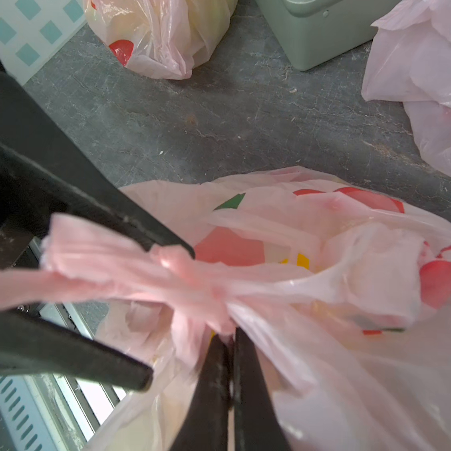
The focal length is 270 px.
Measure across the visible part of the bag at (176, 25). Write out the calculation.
Physical size ≈ 17.9 cm
Edge pixels: (89, 25), (228, 25)
Size in pixels = 228 - 89 = 139 px
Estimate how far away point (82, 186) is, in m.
0.080
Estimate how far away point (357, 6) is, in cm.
28.1
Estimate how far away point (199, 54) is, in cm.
36.1
